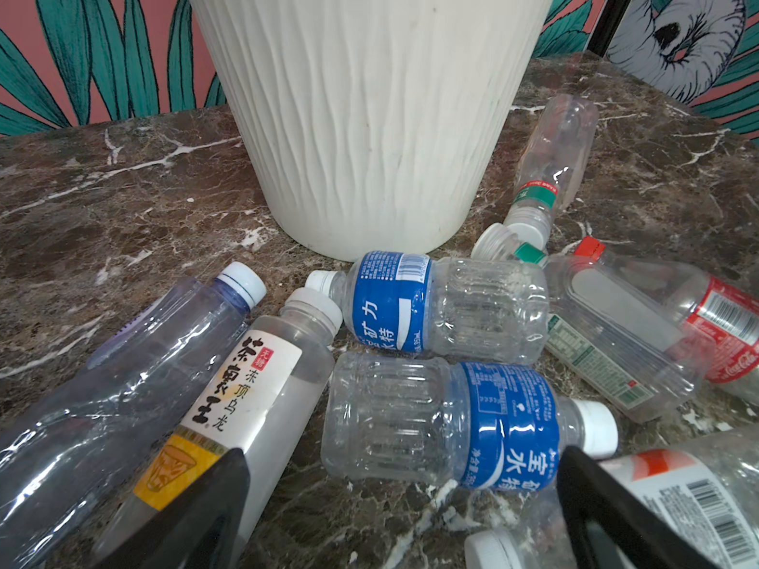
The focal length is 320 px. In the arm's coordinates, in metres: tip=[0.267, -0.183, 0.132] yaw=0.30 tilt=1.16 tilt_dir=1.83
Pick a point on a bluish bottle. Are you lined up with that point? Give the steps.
Bluish bottle: at (112, 400)
Spot straight below the gripper: (379, 516)
Error right in the picture ~ -0.140 m
Error up in the picture ~ 0.041 m
Picture right, in the arm's axes = (cos(yaw), sin(yaw)) = (cos(0.30), sin(0.30)) = (0.955, 0.296)
Picture up, in the arm's axes = (-sin(yaw), cos(yaw)) = (-0.296, 0.955)
Move = error right * picture right + error up * picture up = -0.140 * (0.955, 0.296) + 0.041 * (-0.296, 0.955) = (-0.146, -0.002) m
Goal = tip + move = (0.267, -0.183) + (-0.146, -0.002) = (0.121, -0.185) m
Distance to move = sqrt((-0.146)**2 + (-0.002)**2) = 0.146 m
Lined up (within 0.02 m)? 0.146 >= 0.02, so no
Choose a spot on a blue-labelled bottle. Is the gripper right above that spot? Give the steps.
Blue-labelled bottle: at (447, 425)
Spot straight below the gripper: (379, 516)
Error right in the picture ~ 0.030 m
Error up in the picture ~ 0.029 m
Picture right, in the arm's axes = (cos(yaw), sin(yaw)) = (cos(0.30), sin(0.30)) = (0.955, 0.296)
Picture up, in the arm's axes = (-sin(yaw), cos(yaw)) = (-0.296, 0.955)
Move = error right * picture right + error up * picture up = 0.030 * (0.955, 0.296) + 0.029 * (-0.296, 0.955) = (0.020, 0.037) m
Goal = tip + move = (0.267, -0.183) + (0.020, 0.037) = (0.287, -0.146) m
Distance to move = sqrt(0.020**2 + 0.037**2) = 0.042 m
Lined up (within 0.02 m)? 0.042 >= 0.02, so no
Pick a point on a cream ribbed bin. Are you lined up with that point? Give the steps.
Cream ribbed bin: at (372, 125)
Spot straight below the gripper: (379, 516)
Error right in the picture ~ -0.014 m
Error up in the picture ~ 0.164 m
Picture right, in the arm's axes = (cos(yaw), sin(yaw)) = (cos(0.30), sin(0.30)) = (0.955, 0.296)
Picture up, in the arm's axes = (-sin(yaw), cos(yaw)) = (-0.296, 0.955)
Move = error right * picture right + error up * picture up = -0.014 * (0.955, 0.296) + 0.164 * (-0.296, 0.955) = (-0.062, 0.152) m
Goal = tip + move = (0.267, -0.183) + (-0.062, 0.152) = (0.205, -0.031) m
Distance to move = sqrt((-0.062)**2 + 0.152**2) = 0.164 m
Lined up (within 0.02 m)? 0.164 >= 0.02, so no
